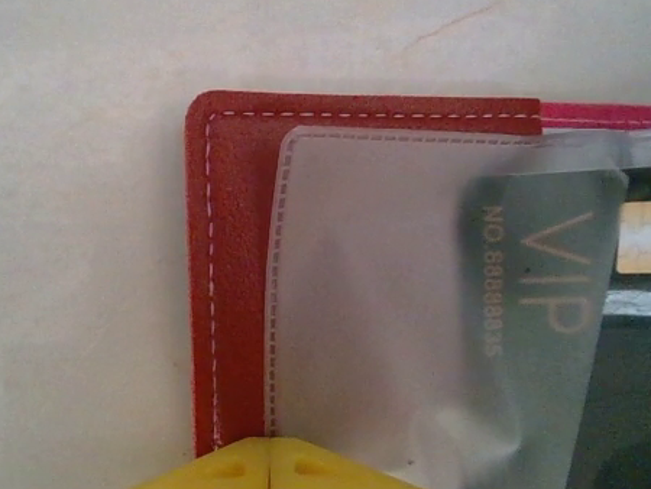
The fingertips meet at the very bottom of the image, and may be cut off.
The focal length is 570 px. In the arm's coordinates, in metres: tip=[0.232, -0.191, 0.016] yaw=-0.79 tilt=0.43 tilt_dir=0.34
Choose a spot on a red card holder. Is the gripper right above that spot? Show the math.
Red card holder: pixel (236, 129)
Spot straight below the gripper: (268, 461)
Error right in the picture ≈ -0.004 m
Error up in the picture ≈ 0.054 m
Picture right, in the arm's axes = (cos(yaw), sin(yaw)) = (cos(-0.79), sin(-0.79)) = (0.704, -0.710)
Picture up, in the arm's axes = (-sin(yaw), cos(yaw)) = (0.710, 0.704)
Move = error right * picture right + error up * picture up = -0.004 * (0.704, -0.710) + 0.054 * (0.710, 0.704) = (0.036, 0.041) m
New position = tip + move = (0.232, -0.191) + (0.036, 0.041) = (0.268, -0.150) m
Distance to move = sqrt(0.036^2 + 0.041^2) = 0.055 m
Lined up (within 0.02 m)? 0.055 >= 0.02, so no
